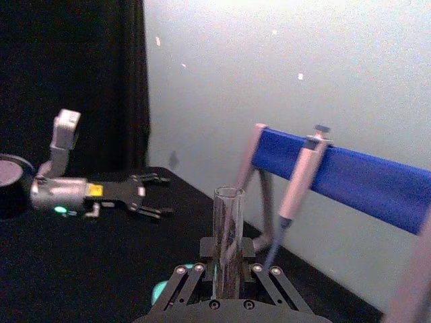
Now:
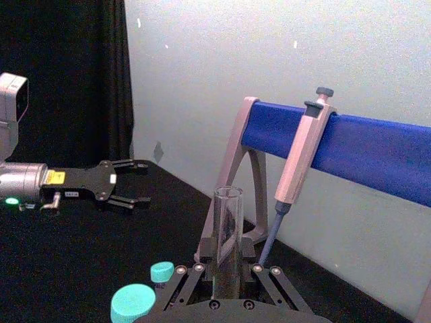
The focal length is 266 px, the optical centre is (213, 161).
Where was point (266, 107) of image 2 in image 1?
[273, 134]
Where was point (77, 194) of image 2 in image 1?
[112, 205]
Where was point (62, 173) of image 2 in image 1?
[100, 187]
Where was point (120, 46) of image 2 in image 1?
[139, 62]
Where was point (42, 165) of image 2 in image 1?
[84, 180]
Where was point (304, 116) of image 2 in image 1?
[303, 148]
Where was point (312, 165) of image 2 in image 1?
[311, 188]
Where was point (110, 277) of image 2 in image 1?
[138, 277]
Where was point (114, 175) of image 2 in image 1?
[142, 189]
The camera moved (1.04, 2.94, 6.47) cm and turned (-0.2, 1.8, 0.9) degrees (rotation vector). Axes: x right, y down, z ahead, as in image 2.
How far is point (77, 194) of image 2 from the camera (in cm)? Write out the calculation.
Match in image 1: (112, 205)
Lens distortion: small
Without the rotation = (112, 205) rotated by (0.2, -1.8, -0.9) degrees = (103, 206)
Disparity in x = 103 - 77 = 26 px
Pixels from centre = 103 - 213 = -110 px
Depth = (focal length × move right - pixels from centre × move ahead) / disparity = (266 × 1.04 - (-110) × 6.47) / 26 = (276.64 - (-711.7)) / 26 = 988.34 / 26 = 38.0 cm
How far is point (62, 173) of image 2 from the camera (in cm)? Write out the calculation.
Match in image 1: (100, 187)
Lens distortion: small
Without the rotation = (100, 187) rotated by (0.2, -1.8, -0.9) degrees = (90, 188)
Disparity in x = 90 - 62 = 28 px
Pixels from centre = 90 - 213 = -123 px
Depth = (focal length × move right - pixels from centre × move ahead) / disparity = (266 × 1.04 - (-123) × 6.47) / 28 = (276.64 - (-795.81)) / 28 = 1072.45 / 28 = 38.3 cm
